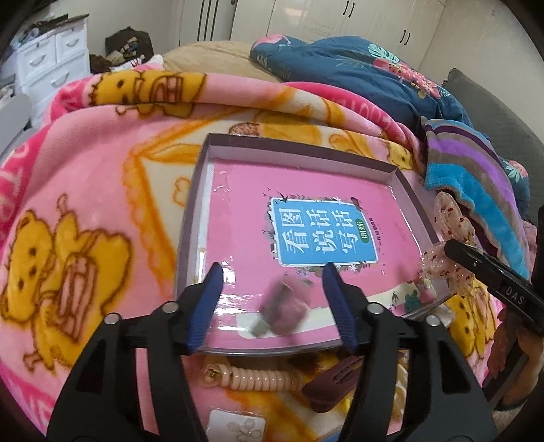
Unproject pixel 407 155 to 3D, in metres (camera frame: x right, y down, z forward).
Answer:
(0.320, -0.144, 0.403)

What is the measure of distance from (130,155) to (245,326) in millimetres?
254

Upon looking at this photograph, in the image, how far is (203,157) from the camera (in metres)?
0.223

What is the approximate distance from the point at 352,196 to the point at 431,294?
0.185 meters

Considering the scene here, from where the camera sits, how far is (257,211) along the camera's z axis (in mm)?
226

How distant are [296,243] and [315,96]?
0.296 meters

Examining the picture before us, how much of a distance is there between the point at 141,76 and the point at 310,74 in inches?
16.90

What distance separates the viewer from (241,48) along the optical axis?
2.914ft

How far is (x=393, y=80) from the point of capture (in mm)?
396

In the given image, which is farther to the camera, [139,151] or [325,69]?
[325,69]

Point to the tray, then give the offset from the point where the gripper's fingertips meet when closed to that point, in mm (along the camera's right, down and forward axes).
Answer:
[204, 190], offset (-76, -64, 97)

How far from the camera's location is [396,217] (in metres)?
0.282

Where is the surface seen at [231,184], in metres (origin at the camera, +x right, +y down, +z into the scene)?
(-0.047, -0.038, 0.242)

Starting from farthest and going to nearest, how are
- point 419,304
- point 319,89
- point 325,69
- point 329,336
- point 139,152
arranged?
point 325,69, point 319,89, point 139,152, point 419,304, point 329,336

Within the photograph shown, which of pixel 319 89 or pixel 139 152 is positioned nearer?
pixel 139 152

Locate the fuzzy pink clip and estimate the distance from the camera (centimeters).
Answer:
[284, 308], 14.3 centimeters

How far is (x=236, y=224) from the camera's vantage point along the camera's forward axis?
0.693 ft

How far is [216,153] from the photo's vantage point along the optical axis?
0.833 ft

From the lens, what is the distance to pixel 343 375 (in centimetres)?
12.5
